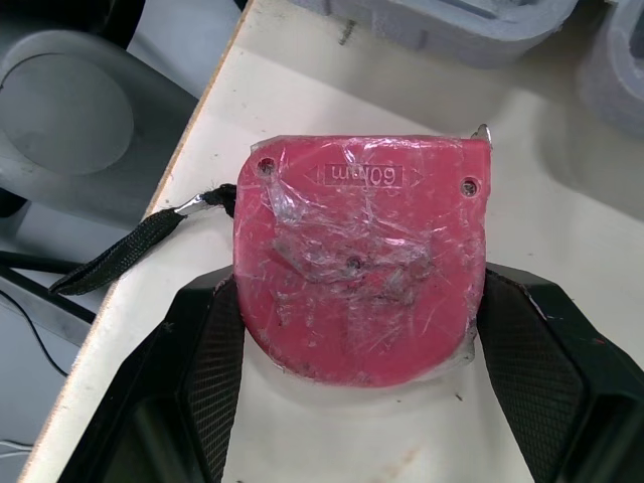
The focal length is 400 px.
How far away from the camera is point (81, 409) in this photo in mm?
104

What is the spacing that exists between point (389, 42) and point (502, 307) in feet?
0.240

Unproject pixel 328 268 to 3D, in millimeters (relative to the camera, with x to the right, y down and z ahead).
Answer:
(0, 5, 85)

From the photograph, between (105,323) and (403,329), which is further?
(105,323)

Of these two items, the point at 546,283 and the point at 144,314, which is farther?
the point at 144,314

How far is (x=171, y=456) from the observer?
6.2 cm

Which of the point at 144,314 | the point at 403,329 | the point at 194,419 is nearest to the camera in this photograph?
the point at 194,419

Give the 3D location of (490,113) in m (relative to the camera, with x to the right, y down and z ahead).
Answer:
(0.043, -0.034, 0.101)

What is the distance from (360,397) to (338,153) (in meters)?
0.060

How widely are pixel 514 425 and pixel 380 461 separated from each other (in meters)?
0.035

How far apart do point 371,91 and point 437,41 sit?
0.020 metres

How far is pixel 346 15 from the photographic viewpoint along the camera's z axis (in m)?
0.102

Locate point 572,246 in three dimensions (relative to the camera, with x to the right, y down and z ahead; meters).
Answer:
(0.063, 0.000, 0.100)

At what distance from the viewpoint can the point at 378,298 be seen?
84mm

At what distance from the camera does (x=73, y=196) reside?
0.193 m

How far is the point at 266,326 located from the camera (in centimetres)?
8.5

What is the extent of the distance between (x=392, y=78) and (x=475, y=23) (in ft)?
0.081

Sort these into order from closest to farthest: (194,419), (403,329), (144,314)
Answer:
(194,419), (403,329), (144,314)

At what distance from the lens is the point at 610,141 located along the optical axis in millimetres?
99

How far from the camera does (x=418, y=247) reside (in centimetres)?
8.5

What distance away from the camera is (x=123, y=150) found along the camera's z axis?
0.647 ft

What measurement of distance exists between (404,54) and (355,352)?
77 mm

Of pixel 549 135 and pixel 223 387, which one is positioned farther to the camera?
pixel 549 135
